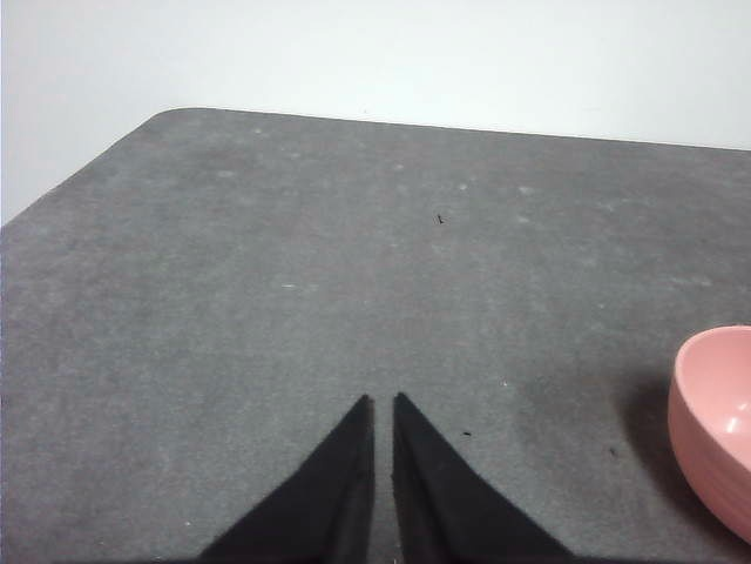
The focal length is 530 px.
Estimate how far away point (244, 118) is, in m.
0.700
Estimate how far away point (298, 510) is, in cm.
7.7
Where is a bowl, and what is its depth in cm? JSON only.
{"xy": [710, 388], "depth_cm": 26.3}
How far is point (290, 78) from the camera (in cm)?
68.9
